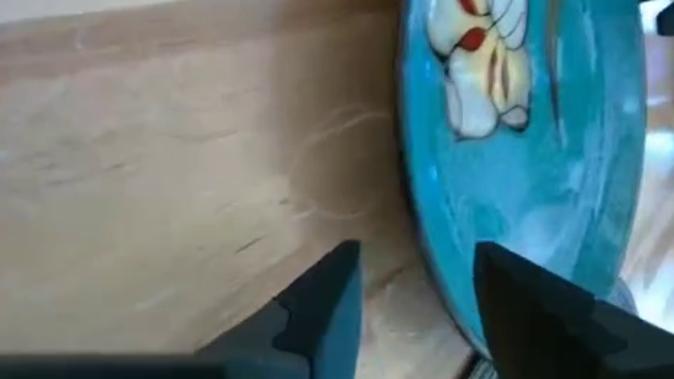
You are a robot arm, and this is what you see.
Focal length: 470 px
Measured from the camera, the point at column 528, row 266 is 8.8 cm away.
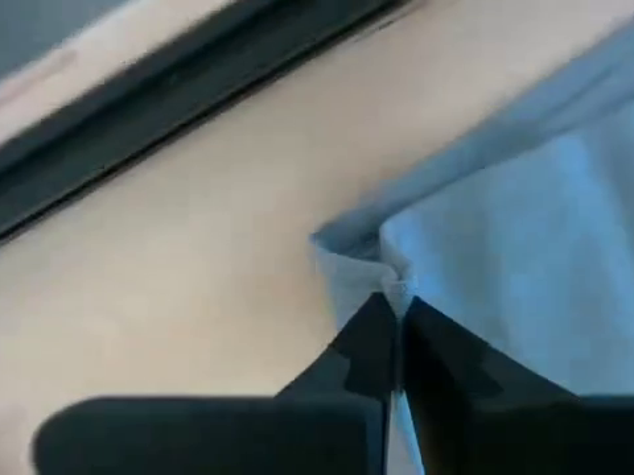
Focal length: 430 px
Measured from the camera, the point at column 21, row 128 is 14.8 cm away.
